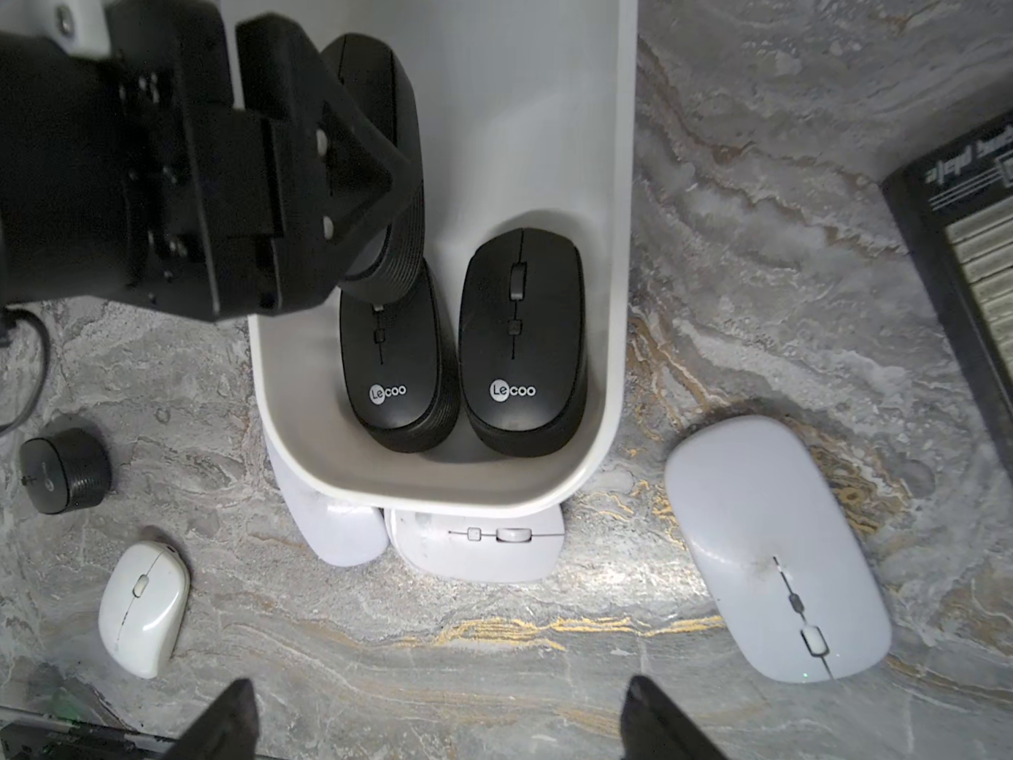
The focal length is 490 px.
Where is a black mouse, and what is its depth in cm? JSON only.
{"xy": [521, 296], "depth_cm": 21.3}
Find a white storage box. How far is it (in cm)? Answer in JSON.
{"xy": [521, 71], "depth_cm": 22.8}
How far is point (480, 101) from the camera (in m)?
0.235
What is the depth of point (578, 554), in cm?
25.7
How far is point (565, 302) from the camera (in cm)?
21.2
